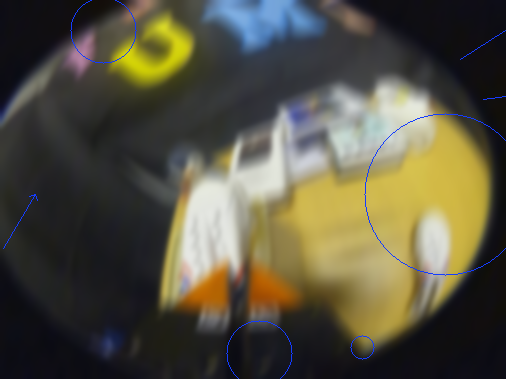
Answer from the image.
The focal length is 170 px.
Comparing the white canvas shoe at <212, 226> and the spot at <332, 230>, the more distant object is the spot at <332, 230>.
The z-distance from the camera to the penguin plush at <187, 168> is 42.3 centimetres.
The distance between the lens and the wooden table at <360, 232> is 28.3 centimetres.
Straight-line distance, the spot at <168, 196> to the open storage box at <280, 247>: 102.6 centimetres.
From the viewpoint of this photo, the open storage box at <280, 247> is 22.5 centimetres away.
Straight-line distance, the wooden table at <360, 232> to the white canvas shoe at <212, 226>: 28.8 centimetres.
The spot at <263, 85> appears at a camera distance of 55.1 centimetres.
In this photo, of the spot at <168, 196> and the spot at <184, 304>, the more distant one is the spot at <168, 196>.
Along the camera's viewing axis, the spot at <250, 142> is 54.2 centimetres out.
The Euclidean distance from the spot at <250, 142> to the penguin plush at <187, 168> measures 23.1 centimetres.
